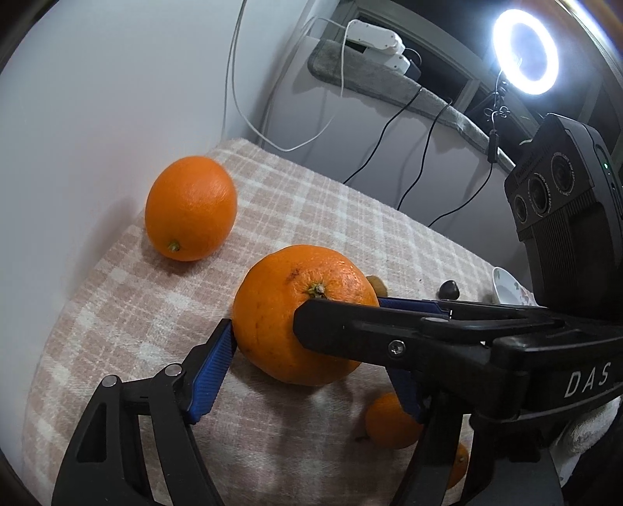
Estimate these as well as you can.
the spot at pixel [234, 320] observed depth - 103 mm.
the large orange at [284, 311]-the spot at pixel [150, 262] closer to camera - The large orange at [284, 311].
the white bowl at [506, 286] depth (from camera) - 284 mm.
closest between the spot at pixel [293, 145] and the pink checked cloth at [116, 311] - The pink checked cloth at [116, 311].
